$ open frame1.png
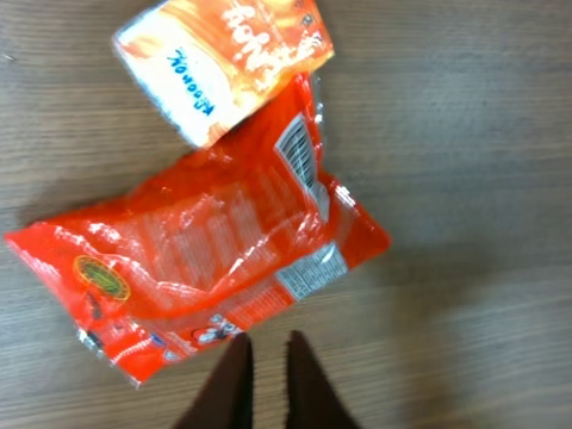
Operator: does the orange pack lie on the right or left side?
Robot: left
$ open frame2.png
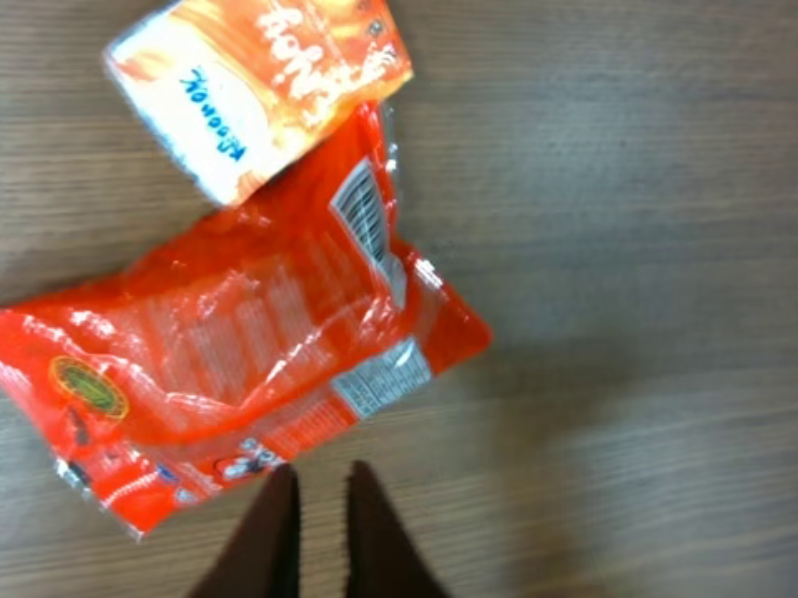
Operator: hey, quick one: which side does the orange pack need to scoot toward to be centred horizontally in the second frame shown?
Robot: right
